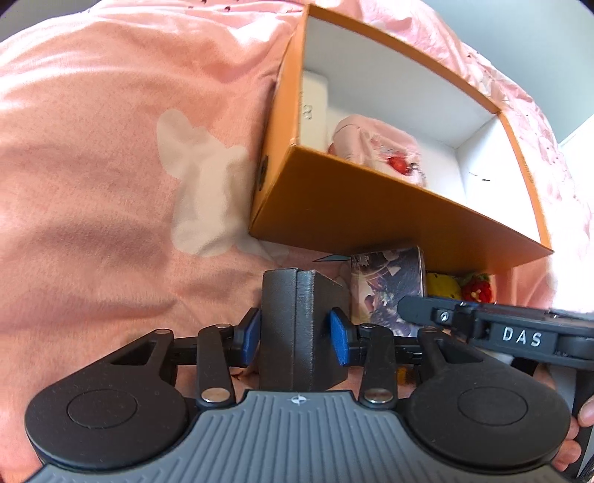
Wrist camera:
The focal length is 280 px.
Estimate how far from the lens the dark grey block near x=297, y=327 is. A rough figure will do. Close to 0.13 metres.
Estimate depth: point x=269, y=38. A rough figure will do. 0.26 metres, roughly.
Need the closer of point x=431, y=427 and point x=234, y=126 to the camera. Point x=431, y=427, I think.
